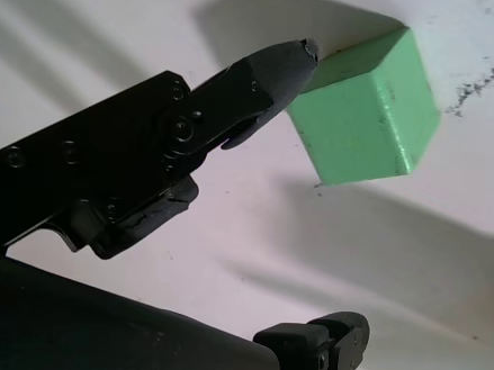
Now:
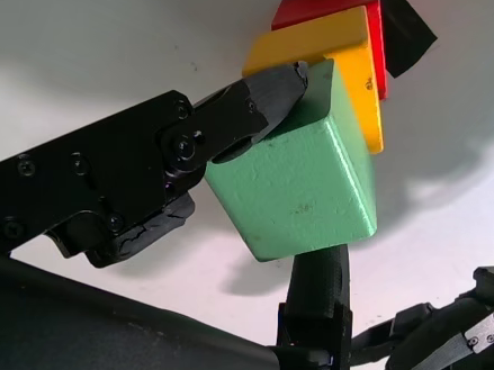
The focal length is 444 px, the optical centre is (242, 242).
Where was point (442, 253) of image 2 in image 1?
out of view
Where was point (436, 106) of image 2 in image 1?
out of view
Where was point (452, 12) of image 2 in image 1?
out of view
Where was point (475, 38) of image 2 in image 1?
out of view
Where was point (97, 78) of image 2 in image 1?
[335, 262]
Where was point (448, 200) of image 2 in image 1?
out of view
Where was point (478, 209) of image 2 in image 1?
out of view
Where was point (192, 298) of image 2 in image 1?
out of view
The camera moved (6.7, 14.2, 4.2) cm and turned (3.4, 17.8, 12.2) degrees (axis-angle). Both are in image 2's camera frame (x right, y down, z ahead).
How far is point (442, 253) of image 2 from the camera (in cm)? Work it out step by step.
In image 1: out of view, so can't triangulate
Depth by eye ≈ 34.2 cm
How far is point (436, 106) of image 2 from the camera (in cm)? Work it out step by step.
In image 1: out of view, so can't triangulate
Depth by eye ≈ 26.4 cm
